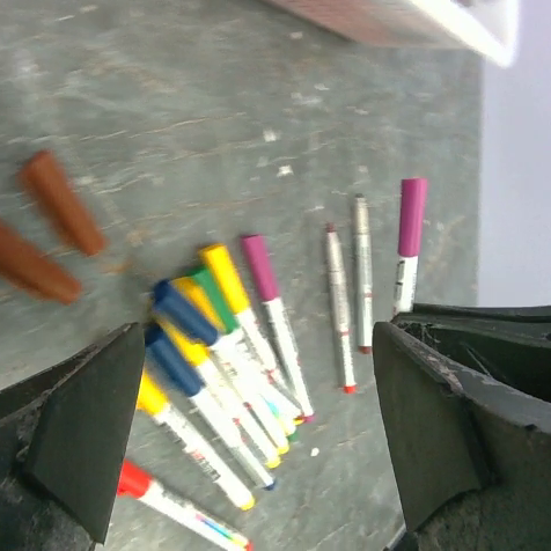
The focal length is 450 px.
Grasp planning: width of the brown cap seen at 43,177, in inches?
0.5
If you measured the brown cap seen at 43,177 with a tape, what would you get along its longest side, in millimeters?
41
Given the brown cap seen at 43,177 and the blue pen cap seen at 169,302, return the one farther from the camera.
blue pen cap
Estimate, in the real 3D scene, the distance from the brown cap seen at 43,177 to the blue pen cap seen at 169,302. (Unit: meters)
0.068
